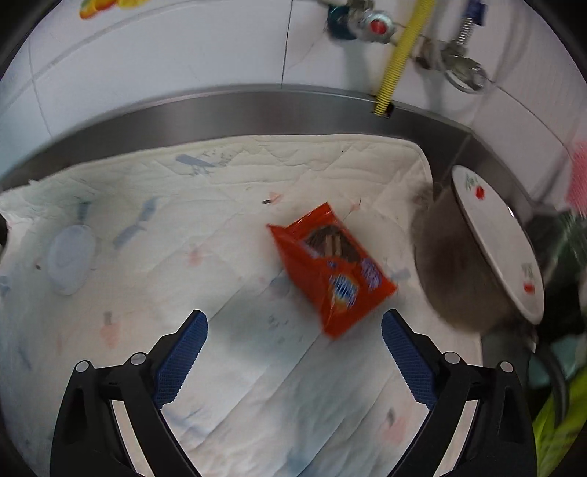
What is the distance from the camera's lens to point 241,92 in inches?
7.26

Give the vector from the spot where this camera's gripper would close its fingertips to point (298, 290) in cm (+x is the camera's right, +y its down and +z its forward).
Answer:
(0.4, -0.1, 6.8)

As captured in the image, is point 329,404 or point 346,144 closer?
point 329,404

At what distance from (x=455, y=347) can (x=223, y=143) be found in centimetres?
33.7

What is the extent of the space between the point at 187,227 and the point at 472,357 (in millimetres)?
347

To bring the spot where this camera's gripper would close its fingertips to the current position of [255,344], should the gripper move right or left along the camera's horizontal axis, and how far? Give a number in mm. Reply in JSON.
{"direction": "left", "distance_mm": 30}

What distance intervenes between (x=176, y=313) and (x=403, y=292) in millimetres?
215

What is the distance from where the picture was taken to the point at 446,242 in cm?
17.2

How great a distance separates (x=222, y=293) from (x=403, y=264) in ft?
0.61

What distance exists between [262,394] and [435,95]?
404 mm

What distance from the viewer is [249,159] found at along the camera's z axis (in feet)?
0.80

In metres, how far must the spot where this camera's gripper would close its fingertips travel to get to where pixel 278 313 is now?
0.06

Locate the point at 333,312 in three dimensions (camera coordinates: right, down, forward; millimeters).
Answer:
(31, 48, 164)

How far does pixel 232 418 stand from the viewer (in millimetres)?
131

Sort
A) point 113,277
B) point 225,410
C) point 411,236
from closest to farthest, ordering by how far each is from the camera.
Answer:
1. point 225,410
2. point 113,277
3. point 411,236

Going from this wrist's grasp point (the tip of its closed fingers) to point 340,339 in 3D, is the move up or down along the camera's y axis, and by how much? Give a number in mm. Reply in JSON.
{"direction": "down", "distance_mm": 39}

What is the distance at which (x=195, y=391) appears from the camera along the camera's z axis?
13.8 cm

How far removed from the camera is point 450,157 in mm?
287

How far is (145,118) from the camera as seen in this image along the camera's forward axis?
0.570 feet

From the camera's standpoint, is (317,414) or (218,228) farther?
(218,228)

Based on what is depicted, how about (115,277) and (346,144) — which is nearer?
(115,277)

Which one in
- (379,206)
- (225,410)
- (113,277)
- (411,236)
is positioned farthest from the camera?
(379,206)

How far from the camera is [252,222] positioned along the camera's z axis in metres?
0.23

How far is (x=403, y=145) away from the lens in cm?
25.6

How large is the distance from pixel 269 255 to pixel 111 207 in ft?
0.72

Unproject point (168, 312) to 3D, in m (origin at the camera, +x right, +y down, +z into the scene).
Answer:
(-0.108, 0.055, 0.170)

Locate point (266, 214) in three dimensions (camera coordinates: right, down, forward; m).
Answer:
(-0.028, -0.037, 0.239)
